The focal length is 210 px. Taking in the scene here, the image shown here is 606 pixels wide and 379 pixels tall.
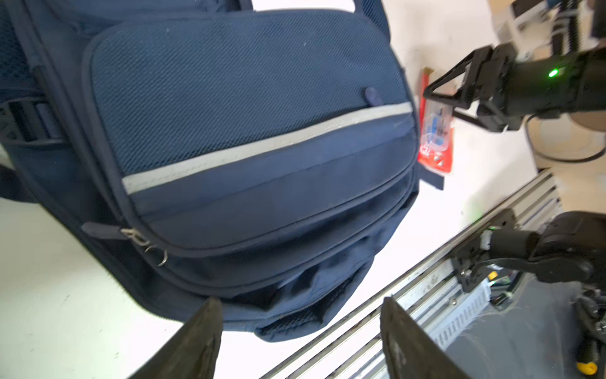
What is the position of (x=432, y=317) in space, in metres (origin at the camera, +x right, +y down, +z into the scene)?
(0.197, 0.183, 0.320)

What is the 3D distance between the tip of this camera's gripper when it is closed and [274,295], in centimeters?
6.2

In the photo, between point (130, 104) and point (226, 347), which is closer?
point (130, 104)

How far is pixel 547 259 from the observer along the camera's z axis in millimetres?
276

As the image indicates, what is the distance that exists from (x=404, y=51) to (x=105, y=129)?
0.411m

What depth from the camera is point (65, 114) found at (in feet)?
0.431

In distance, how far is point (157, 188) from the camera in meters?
0.121

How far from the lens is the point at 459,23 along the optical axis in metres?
0.419

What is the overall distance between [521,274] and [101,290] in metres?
0.628

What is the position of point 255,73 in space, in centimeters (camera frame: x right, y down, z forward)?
(-3.6, -8.1, 15.7)

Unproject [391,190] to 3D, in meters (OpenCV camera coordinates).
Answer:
(0.075, 0.002, 0.181)

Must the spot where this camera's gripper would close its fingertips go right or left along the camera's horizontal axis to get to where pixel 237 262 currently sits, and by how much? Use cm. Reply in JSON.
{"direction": "left", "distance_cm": 4.2}

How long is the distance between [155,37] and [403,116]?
0.641 ft

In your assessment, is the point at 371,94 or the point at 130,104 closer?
the point at 130,104

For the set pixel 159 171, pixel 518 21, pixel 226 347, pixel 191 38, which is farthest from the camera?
pixel 518 21

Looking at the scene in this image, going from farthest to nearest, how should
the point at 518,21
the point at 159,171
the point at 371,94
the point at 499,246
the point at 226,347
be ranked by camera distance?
the point at 499,246, the point at 518,21, the point at 226,347, the point at 371,94, the point at 159,171

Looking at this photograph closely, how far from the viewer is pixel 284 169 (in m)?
0.146

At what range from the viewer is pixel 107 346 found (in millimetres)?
186

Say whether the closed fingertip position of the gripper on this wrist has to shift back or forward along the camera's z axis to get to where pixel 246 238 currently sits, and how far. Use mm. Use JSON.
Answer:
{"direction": "forward", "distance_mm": 34}

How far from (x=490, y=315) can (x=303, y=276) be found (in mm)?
416

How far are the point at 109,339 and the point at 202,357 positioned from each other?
0.186 metres

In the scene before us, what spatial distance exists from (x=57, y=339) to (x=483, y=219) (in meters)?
0.586

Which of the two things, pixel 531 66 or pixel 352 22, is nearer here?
pixel 352 22

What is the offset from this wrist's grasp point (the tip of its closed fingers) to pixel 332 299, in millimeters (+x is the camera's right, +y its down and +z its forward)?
(28, 45, 102)

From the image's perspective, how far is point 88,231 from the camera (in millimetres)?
127

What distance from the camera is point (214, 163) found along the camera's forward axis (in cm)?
13.2

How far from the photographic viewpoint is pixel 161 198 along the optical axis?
0.121 m
